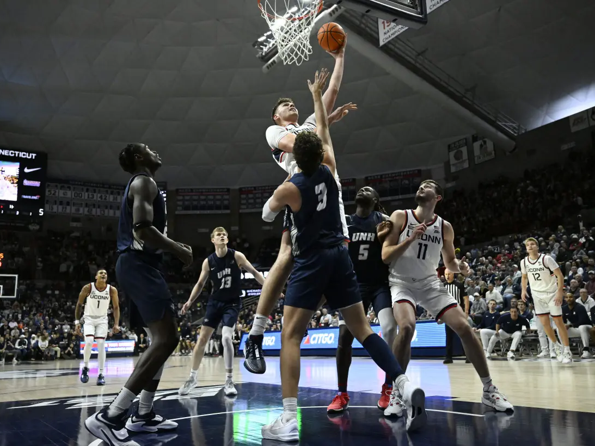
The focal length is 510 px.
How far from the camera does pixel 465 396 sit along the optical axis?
19.3 feet

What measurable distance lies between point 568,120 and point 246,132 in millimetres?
17624

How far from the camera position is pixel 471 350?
4826mm

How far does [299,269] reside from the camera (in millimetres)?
3951

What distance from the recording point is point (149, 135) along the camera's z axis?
30632 mm

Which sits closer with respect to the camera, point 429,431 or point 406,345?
point 429,431

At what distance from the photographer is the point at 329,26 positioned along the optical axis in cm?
562

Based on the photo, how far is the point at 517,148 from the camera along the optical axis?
2645 centimetres

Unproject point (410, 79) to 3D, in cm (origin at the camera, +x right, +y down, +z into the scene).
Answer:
(519, -663, 2333)

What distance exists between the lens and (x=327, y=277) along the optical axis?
3944mm

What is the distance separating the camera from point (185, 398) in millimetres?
6411

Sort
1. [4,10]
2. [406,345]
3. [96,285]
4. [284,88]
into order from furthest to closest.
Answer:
[284,88] → [4,10] → [96,285] → [406,345]

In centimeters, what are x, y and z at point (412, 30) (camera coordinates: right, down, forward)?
(522, -870, 2291)

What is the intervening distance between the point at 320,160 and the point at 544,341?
10046 millimetres

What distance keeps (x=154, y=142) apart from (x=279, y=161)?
27489mm

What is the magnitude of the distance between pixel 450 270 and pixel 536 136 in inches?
919

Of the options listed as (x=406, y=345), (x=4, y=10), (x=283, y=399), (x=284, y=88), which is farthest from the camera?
(x=284, y=88)

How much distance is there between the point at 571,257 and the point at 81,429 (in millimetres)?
16112

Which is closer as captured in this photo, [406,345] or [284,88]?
[406,345]

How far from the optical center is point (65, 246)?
33592mm

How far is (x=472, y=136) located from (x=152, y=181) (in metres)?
27.6

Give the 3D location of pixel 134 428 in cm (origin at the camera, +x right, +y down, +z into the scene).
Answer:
(-137, 173, 428)

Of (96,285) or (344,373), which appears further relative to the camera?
(96,285)
